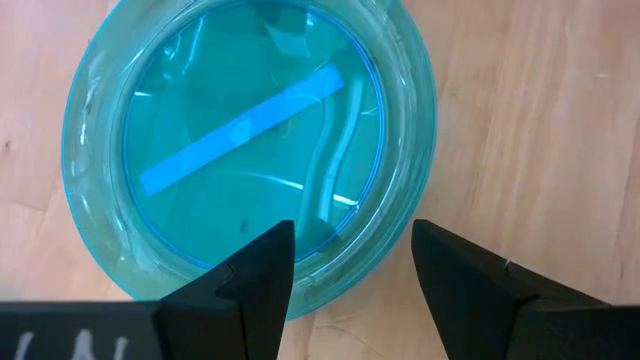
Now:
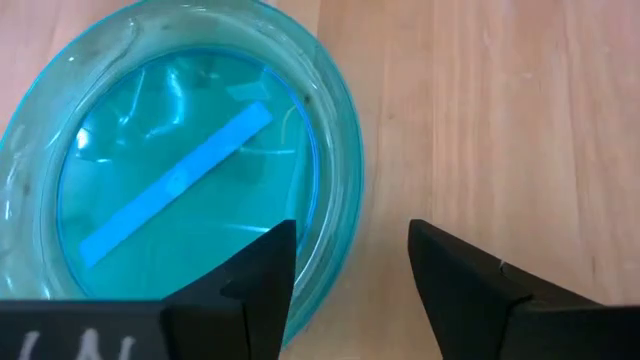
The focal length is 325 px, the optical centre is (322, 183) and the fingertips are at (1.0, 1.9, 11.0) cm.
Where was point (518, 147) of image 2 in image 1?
[574, 146]
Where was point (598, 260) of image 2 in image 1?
[627, 265]
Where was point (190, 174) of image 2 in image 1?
[255, 126]
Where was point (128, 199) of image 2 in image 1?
[191, 139]
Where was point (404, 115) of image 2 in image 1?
[466, 94]
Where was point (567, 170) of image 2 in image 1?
[619, 176]
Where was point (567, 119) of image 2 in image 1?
[632, 127]
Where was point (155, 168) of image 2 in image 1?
[222, 114]
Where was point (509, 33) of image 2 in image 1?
[593, 27]
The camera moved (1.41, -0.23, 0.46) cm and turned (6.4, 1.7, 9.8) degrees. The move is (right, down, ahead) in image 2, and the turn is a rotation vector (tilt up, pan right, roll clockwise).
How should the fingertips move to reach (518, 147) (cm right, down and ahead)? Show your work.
Same point in image 1: (574, 146)
Lens distortion: small
With the camera's turn undone = (574, 146) rotated by (-6.4, -1.7, -9.8) degrees = (549, 143)
Parallax in x = 549 - 518 = 31 px
Pixels from centre = 549 - 322 = 227 px
Depth = (focal length * move right - pixels from centre * move ahead) / parallax = (325 * 1.41 - 227 * 0.46) / 31 = (458.25 - 104.42) / 31 = 353.83 / 31 = 11.4 cm
Right of the camera = (x - centre x) * depth / focal length = (518 - 322) * 11.4 / 325 = 6.9 cm
Down from the camera = (y - centre y) * depth / focal length = (147 - 183) * 11.4 / 325 = -1.3 cm
From the fingertips = (right, down, depth) - fingertips = (6.9, -1.3, 11.4) - (1.0, 1.9, 11.0) = (5.9, -3.2, 0.4) cm
Would the fingertips close on that exact spot? no
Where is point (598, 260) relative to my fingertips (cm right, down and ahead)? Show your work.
Same point in image 1: (627, 265)
Lens distortion: small
With the camera's turn undone = (627, 265) rotated by (-6.4, -1.7, -9.8) degrees = (629, 249)
Parallax in x = 629 - 598 = 31 px
Pixels from centre = 629 - 322 = 307 px
Depth = (focal length * move right - pixels from centre * move ahead) / parallax = (325 * 1.41 - 307 * 0.46) / 31 = (458.25 - 141.22) / 31 = 317.03 / 31 = 10.2 cm
Right of the camera = (x - centre x) * depth / focal length = (598 - 322) * 10.2 / 325 = 8.7 cm
Down from the camera = (y - centre y) * depth / focal length = (260 - 183) * 10.2 / 325 = 2.4 cm
From the fingertips = (right, down, depth) - fingertips = (8.7, 2.4, 10.2) - (1.0, 1.9, 11.0) = (7.7, 0.5, -0.8) cm
Would the fingertips close on that exact spot? no
